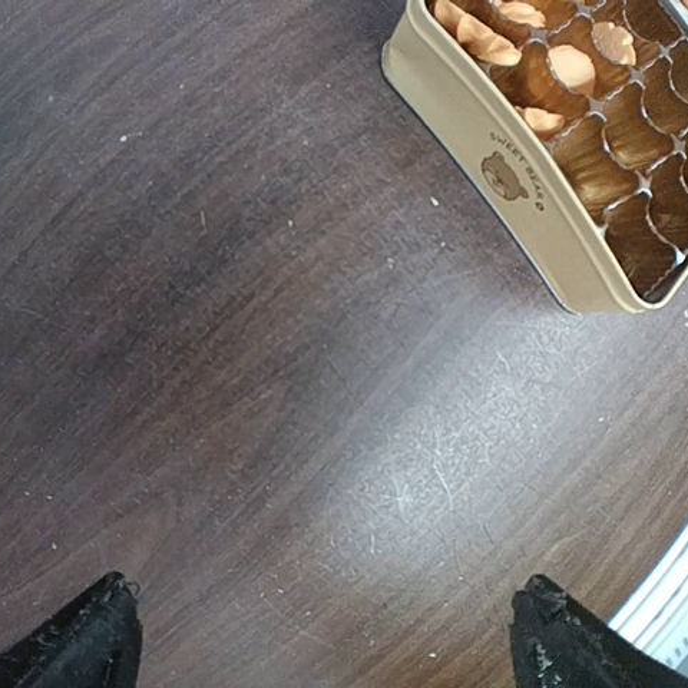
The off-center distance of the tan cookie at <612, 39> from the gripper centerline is 151 millimeters right.
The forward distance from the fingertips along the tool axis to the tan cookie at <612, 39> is 175 millimeters.
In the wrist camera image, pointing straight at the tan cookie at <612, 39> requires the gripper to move up.
